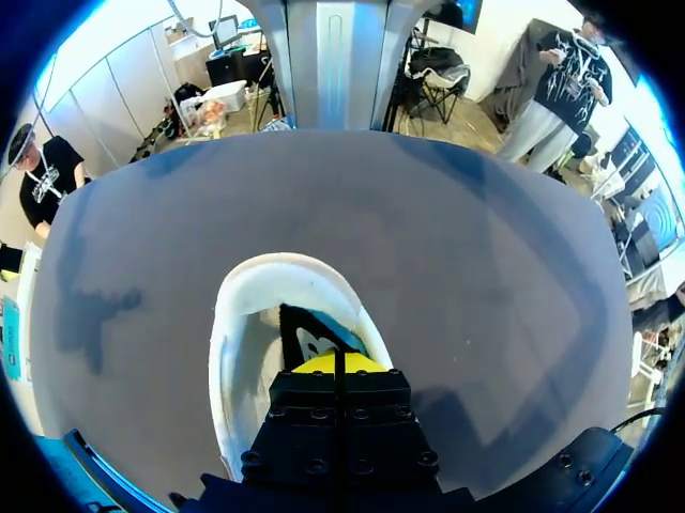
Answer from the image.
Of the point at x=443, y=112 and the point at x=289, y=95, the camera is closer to the point at x=289, y=95.
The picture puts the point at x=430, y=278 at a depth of 196 mm.
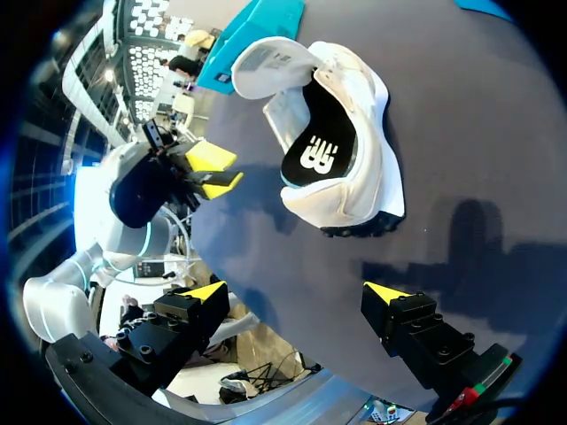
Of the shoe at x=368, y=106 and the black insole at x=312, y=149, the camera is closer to the shoe.
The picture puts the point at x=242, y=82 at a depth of 127 mm.
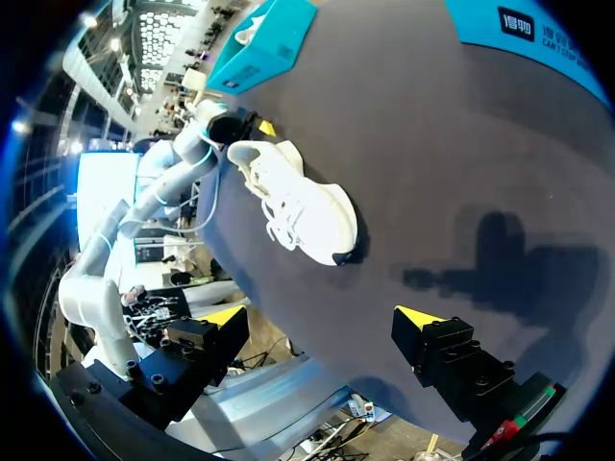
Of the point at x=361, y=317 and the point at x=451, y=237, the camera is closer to the point at x=451, y=237.
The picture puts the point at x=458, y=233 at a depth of 203 mm.
